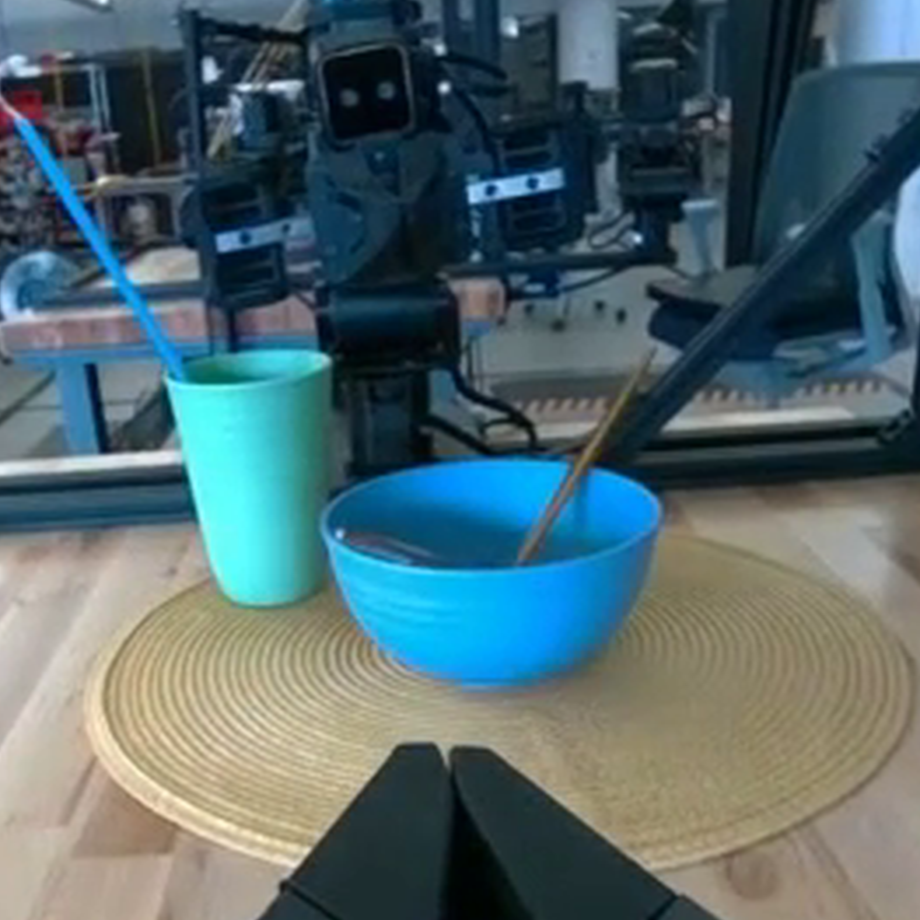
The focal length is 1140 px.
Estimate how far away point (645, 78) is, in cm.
363.9
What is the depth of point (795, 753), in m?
0.436
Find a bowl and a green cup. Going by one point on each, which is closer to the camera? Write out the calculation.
Bowl: at (484, 620), depth ≈ 46.9 cm
Green cup: at (253, 397), depth ≈ 55.5 cm
Depths: 46.9 < 55.5
Answer: bowl
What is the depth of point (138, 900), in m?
0.387
